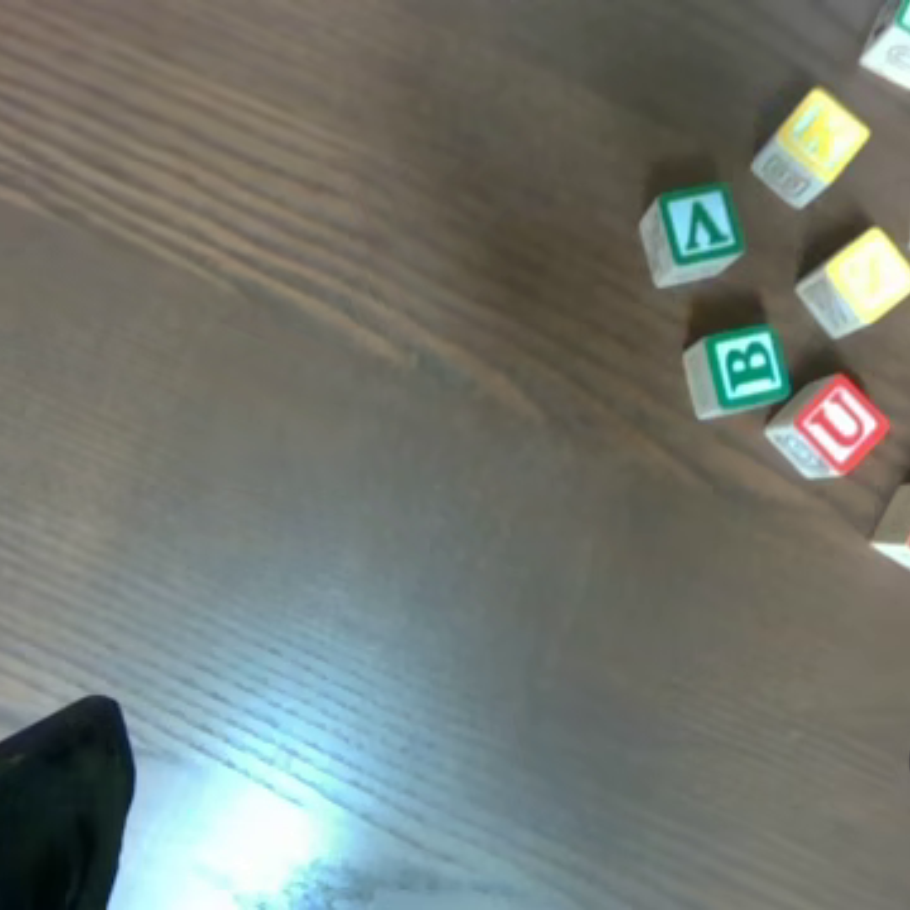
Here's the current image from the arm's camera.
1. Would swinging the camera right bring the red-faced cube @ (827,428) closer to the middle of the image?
yes
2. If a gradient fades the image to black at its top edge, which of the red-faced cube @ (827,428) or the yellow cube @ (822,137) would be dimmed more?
the yellow cube
